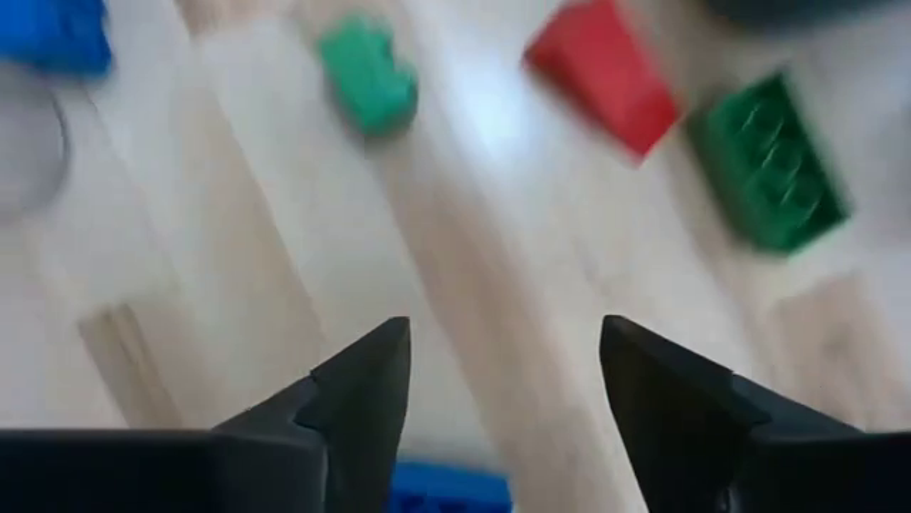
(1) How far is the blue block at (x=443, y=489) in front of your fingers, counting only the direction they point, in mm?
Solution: 28 millimetres.
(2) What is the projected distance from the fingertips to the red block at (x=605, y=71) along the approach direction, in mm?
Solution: 83 millimetres.
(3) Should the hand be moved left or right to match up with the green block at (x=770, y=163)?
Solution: Right.
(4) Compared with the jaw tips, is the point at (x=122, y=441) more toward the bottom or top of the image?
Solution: Bottom.
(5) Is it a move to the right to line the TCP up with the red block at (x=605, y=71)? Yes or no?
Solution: Yes.
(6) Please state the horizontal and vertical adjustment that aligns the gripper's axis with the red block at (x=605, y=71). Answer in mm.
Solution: 41 millimetres to the right, 61 millimetres up.
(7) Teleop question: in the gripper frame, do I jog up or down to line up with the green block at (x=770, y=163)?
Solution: Up.
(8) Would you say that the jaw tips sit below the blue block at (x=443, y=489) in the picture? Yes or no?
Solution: No.
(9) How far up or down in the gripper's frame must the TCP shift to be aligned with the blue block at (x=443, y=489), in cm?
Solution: 7.9 centimetres down.
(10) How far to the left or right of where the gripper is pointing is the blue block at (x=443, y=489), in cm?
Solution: 1.7 centimetres to the left.
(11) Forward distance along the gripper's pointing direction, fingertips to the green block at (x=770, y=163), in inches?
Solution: 3.1 inches.
